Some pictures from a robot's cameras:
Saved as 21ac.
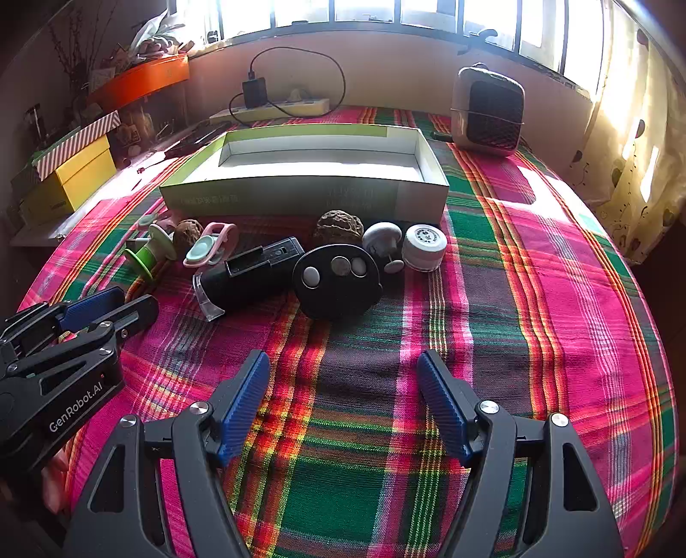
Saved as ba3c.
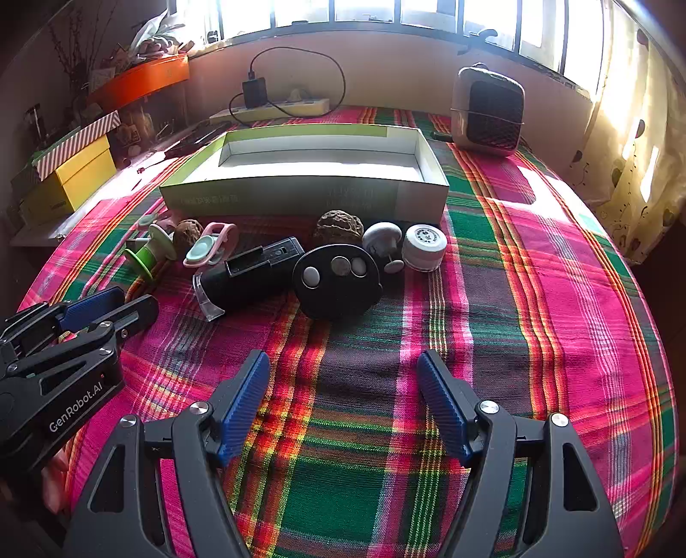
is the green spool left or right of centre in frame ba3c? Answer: left
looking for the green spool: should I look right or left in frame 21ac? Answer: left
